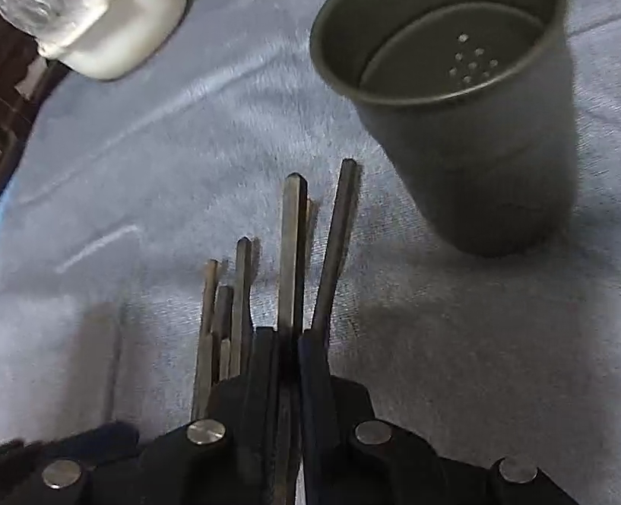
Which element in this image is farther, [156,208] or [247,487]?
[156,208]

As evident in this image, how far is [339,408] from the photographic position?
9.2 centimetres

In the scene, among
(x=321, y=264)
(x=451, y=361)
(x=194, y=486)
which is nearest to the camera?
(x=194, y=486)

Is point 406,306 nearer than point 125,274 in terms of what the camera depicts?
Yes

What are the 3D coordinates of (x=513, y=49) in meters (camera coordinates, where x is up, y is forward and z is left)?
(0.070, 0.142, -0.073)

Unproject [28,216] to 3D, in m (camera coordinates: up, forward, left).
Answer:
(0.033, 0.415, 0.288)

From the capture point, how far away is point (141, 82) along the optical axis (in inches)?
16.26

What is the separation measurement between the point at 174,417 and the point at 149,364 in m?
0.039

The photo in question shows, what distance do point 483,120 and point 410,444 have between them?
7.9 centimetres

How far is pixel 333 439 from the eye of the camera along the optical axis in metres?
0.081

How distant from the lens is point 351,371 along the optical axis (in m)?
0.193

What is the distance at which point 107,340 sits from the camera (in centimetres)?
27.7

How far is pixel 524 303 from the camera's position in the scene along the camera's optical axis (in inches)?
6.61

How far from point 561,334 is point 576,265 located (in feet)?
0.092

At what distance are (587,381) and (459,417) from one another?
5.0 cm

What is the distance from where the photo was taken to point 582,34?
199 millimetres

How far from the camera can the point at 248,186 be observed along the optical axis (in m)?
0.272

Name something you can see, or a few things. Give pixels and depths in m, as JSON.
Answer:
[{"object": "perforated dark metal holder cup", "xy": [473, 108], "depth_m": 0.105}]
